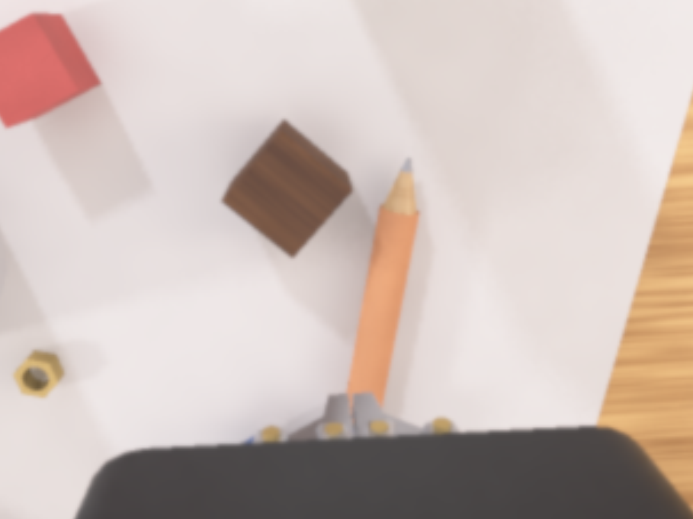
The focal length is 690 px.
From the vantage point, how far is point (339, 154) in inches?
10.53

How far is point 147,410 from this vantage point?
0.983 ft

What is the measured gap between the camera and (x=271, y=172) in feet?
0.772

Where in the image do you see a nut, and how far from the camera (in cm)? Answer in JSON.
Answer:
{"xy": [40, 385], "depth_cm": 28.8}

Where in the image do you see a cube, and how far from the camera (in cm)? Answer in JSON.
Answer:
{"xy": [289, 188], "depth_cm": 23.8}

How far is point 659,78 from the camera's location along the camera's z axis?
10.43 inches

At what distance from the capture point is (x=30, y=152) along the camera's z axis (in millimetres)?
260

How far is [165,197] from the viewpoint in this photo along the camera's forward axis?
26.9 cm

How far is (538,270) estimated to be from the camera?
0.945 feet

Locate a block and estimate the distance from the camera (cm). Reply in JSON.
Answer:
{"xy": [30, 67], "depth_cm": 22.3}

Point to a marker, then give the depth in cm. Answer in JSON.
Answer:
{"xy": [385, 289], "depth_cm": 27.0}

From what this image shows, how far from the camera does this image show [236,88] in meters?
0.257
